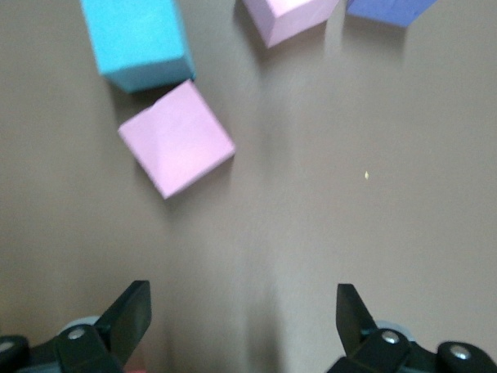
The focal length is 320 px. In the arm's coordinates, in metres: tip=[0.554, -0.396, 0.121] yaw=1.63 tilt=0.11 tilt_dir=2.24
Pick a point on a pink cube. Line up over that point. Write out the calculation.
Pink cube: pixel (176, 139)
Spot straight below the gripper: (241, 244)
Offset right in the image ~ -0.044 m
Offset up in the image ~ 0.091 m
Image right, in the arm's axes = (cos(yaw), sin(yaw)) = (cos(1.63), sin(1.63)) = (-0.059, 0.998)
Image up, in the arm's axes = (-sin(yaw), cos(yaw)) = (-0.998, -0.059)
Move = offset right * image right + offset up * image up = -0.044 * (-0.059, 0.998) + 0.091 * (-0.998, -0.059) = (-0.088, -0.049) m
Goal = tip + move = (0.554, -0.396) + (-0.088, -0.049) = (0.466, -0.445) m
Distance to move = sqrt((-0.088)**2 + (-0.049)**2) = 0.101 m
Lined up before the move (within 0.02 m)? 0.101 >= 0.02, so no
